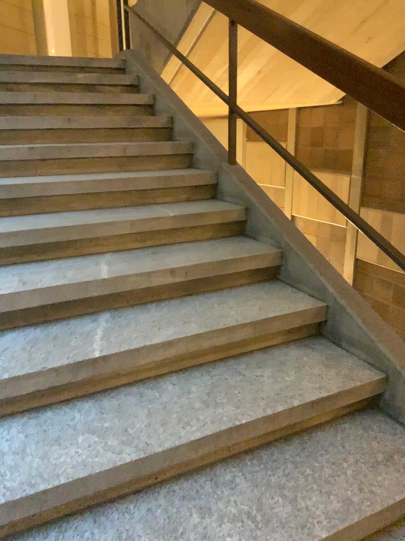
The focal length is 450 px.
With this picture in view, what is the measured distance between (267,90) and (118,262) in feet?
9.92

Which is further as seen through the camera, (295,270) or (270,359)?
(295,270)

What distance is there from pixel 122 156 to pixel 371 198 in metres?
3.16

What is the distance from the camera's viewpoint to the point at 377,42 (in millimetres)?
3861

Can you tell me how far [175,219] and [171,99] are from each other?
1329 mm

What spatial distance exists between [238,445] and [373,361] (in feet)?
1.98

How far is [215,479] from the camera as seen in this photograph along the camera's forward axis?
52.1 inches

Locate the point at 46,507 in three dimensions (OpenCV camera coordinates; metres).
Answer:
(-0.40, 0.62, 1.15)

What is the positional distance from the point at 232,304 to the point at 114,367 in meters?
0.57

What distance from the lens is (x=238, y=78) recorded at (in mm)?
3879

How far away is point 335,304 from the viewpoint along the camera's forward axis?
1810 millimetres

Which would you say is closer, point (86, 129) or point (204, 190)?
point (204, 190)

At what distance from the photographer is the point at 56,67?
3279 millimetres

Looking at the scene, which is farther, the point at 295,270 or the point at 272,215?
the point at 272,215

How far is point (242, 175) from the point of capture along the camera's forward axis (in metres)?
2.45

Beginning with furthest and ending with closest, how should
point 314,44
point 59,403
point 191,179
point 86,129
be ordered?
point 86,129 > point 191,179 > point 314,44 > point 59,403

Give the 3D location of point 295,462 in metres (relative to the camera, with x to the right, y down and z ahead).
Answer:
(0.29, 0.61, 1.39)

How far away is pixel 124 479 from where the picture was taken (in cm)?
125

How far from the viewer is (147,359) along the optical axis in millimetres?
1545

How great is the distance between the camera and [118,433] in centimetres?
130

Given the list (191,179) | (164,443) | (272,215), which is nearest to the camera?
(164,443)

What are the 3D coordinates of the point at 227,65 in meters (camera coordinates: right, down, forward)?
(0.16, -1.25, 2.82)

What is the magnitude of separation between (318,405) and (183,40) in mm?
2835
